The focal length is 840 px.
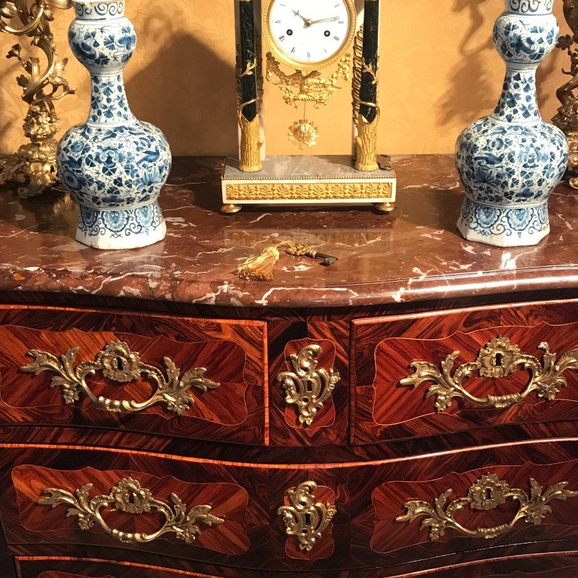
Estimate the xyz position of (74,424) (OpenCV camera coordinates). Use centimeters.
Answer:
(-40, 25, 155)

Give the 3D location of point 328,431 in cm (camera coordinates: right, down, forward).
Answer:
(7, 25, 147)

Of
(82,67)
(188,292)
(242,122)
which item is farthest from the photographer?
(82,67)

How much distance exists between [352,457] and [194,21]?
1.05m

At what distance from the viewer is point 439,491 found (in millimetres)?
1568

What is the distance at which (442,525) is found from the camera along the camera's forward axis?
5.21 feet

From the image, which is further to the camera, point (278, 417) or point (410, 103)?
point (410, 103)

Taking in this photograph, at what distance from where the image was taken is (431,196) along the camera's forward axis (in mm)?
1752

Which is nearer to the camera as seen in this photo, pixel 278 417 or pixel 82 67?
pixel 278 417

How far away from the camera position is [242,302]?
1.35m

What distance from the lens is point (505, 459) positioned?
1.58 meters

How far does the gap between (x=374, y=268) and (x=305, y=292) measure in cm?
15

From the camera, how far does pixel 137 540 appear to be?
1622 mm

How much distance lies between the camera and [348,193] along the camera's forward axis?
5.39 ft

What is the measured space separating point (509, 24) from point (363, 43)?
0.28 metres

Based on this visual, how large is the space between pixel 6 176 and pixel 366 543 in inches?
42.2

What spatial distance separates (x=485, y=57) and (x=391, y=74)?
215 millimetres

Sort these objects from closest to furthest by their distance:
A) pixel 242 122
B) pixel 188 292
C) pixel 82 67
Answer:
pixel 188 292 → pixel 242 122 → pixel 82 67

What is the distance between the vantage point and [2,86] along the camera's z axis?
199 centimetres

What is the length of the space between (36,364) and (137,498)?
1.06ft

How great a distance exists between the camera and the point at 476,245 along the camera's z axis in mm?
1507

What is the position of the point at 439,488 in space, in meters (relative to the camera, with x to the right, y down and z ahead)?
(0.29, 0.38, 1.57)

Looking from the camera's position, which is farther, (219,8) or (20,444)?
(219,8)
